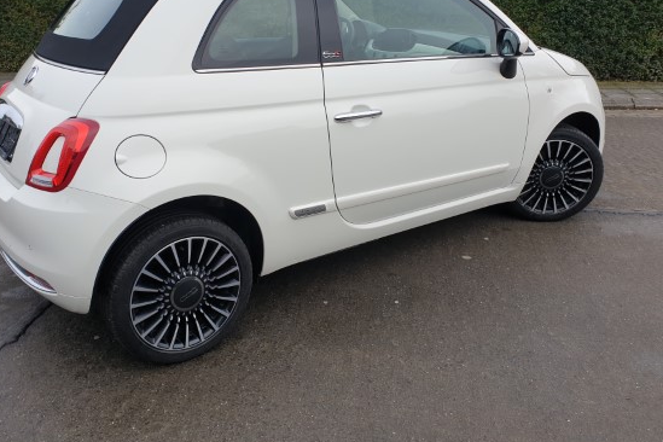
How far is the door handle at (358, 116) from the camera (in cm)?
224.7
